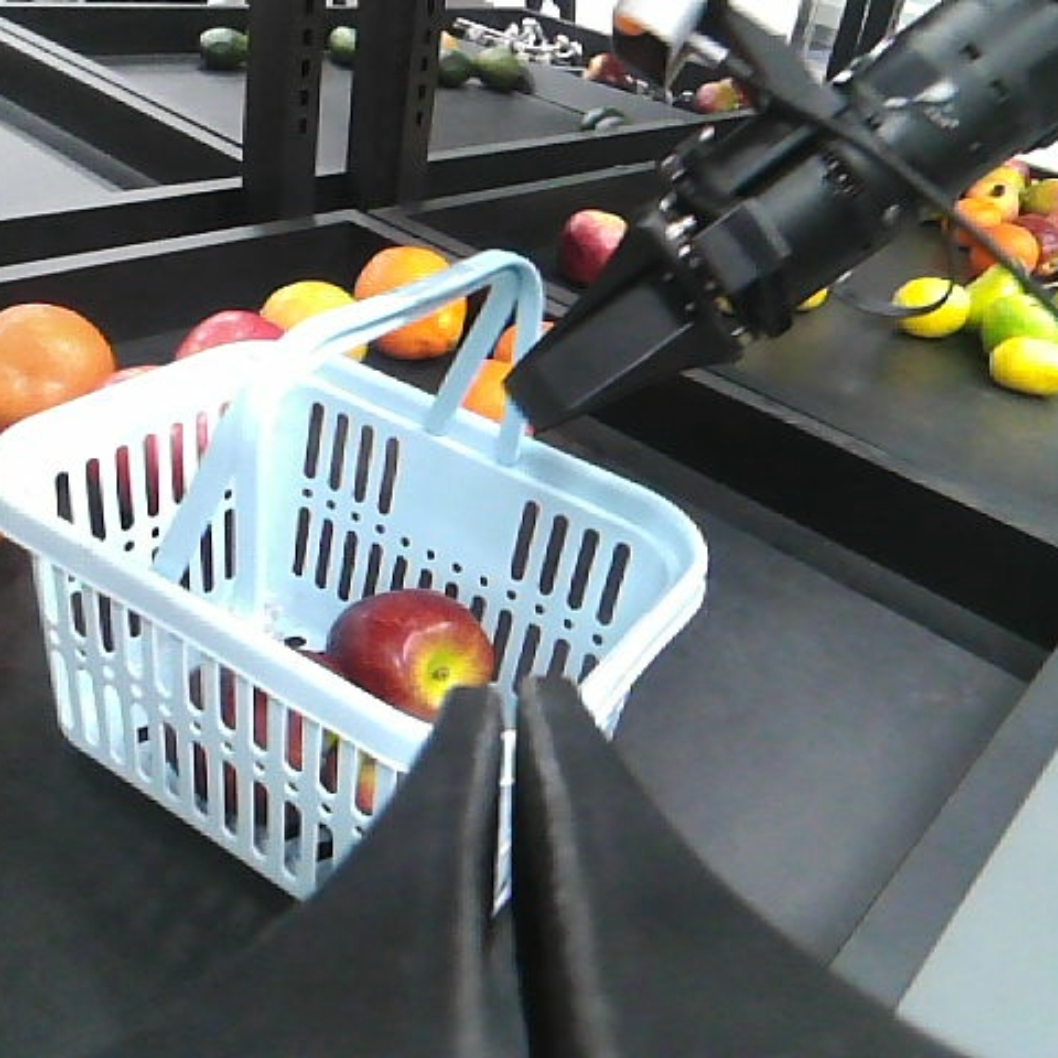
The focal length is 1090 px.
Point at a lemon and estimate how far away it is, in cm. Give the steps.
Pixel: (920, 292)
Edges: (898, 306), (970, 306)
Apparent span = 970 - 898 = 72 px
Actual span ~ 7.6 cm
Depth = focal length * actual span / apparent span = 1090 * 7.6 / 72 = 115.1 cm
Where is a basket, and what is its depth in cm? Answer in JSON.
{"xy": [199, 508], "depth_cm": 36.8}
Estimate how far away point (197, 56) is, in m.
1.66
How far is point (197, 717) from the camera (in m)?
0.42
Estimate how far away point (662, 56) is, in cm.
37.2
